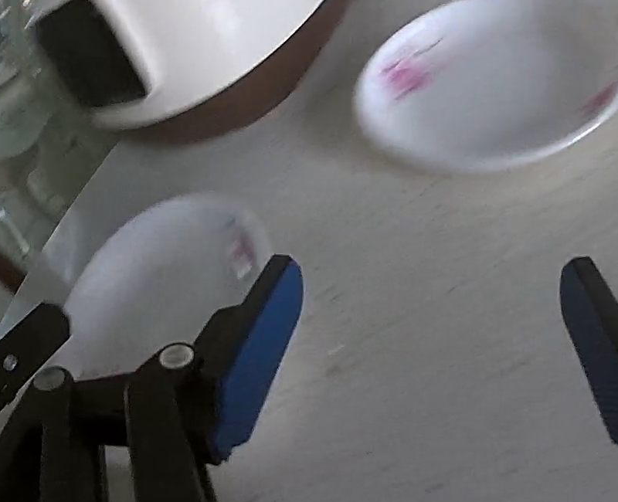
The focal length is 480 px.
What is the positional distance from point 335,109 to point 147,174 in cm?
15.2

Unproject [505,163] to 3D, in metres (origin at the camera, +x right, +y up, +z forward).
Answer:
(0.079, 0.034, 0.179)

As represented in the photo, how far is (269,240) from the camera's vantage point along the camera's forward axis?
24.0 centimetres

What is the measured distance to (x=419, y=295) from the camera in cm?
18.5

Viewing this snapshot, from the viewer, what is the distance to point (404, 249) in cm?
20.0

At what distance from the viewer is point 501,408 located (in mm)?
146

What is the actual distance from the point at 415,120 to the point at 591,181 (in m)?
0.099

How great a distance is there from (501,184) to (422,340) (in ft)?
0.254

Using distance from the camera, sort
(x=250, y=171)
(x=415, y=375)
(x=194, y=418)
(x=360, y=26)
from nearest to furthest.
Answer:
(x=194, y=418), (x=415, y=375), (x=250, y=171), (x=360, y=26)

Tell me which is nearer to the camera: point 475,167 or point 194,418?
point 194,418

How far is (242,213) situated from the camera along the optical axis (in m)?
0.232

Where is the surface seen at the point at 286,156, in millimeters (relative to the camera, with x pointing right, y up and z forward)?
(-13, 54, 272)

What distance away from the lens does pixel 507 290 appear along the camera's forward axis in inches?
6.61

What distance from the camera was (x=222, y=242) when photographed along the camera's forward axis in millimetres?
241

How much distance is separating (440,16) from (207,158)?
174 millimetres

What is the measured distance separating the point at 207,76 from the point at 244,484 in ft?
0.667

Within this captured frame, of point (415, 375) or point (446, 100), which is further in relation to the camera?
point (446, 100)

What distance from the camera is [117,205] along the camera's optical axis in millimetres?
330

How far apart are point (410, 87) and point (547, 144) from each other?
0.098 meters

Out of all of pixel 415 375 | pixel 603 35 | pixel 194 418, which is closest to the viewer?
pixel 194 418

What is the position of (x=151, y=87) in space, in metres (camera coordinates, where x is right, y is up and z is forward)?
(-0.090, 0.083, 0.241)

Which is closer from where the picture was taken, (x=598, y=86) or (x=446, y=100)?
(x=598, y=86)

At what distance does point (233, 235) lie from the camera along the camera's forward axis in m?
0.236
